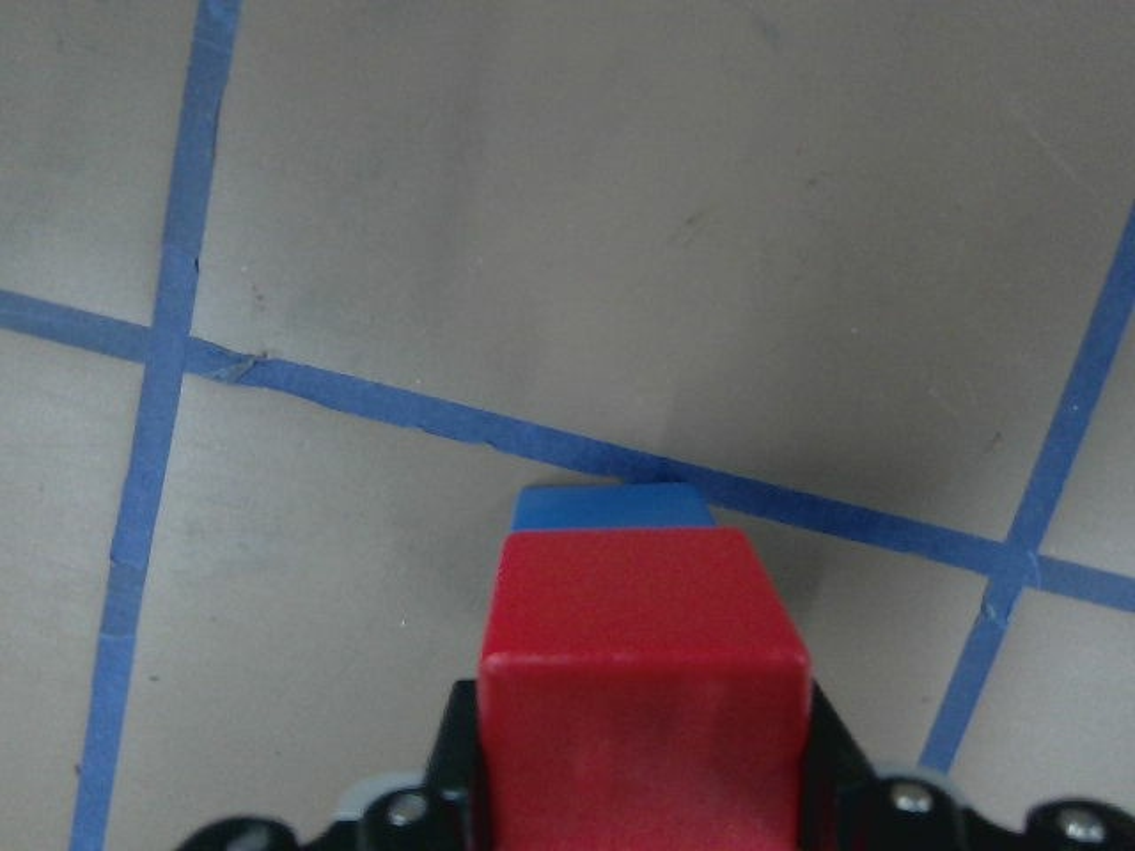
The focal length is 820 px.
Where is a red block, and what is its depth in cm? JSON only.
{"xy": [644, 683], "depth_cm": 12.9}
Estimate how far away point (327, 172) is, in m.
0.21
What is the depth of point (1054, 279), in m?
0.21
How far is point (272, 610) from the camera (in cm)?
23.0
